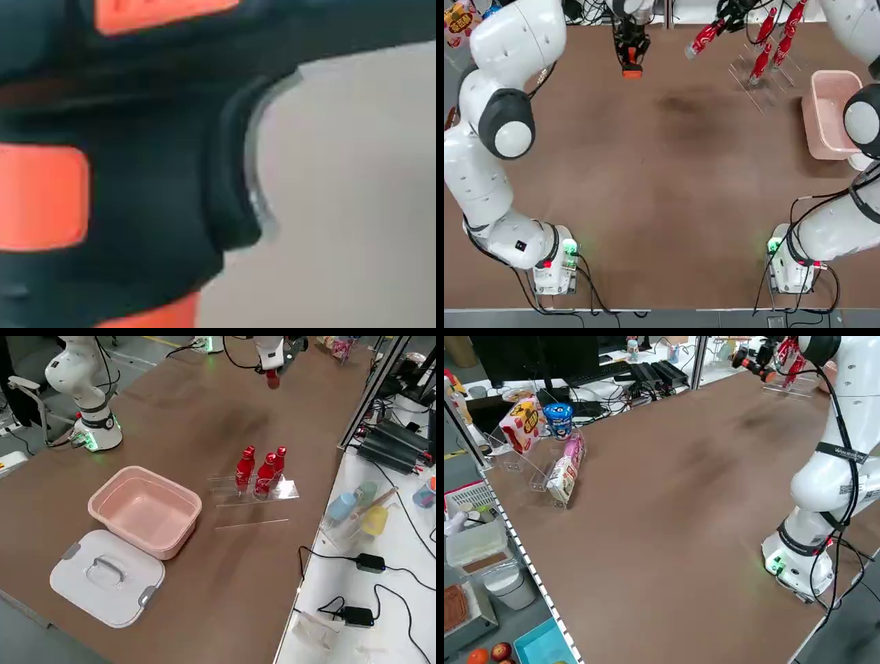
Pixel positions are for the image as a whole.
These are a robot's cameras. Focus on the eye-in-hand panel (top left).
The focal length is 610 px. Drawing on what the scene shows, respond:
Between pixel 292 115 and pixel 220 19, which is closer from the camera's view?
pixel 220 19

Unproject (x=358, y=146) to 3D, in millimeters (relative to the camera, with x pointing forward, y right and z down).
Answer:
(434, 94, -11)

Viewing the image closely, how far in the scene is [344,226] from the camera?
1.441 ft

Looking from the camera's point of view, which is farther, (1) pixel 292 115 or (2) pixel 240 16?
(1) pixel 292 115

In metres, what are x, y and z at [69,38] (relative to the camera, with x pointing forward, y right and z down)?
(0.089, -0.022, -0.019)

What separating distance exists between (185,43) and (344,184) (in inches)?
14.27

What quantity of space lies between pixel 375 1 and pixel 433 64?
361mm

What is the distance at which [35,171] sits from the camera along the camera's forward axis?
0.105 m

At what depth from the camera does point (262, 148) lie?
1.456ft

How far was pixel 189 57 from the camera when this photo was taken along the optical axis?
90 mm

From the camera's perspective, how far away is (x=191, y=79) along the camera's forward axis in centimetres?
9.6

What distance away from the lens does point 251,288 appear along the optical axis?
0.454 meters

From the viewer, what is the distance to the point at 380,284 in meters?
0.437

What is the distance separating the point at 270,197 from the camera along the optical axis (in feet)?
1.467

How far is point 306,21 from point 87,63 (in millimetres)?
32

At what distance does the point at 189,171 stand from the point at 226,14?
0.030m

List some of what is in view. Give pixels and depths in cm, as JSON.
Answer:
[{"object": "orange-and-black scanner", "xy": [141, 149], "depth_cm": 10.4}]

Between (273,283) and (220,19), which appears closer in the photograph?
(220,19)
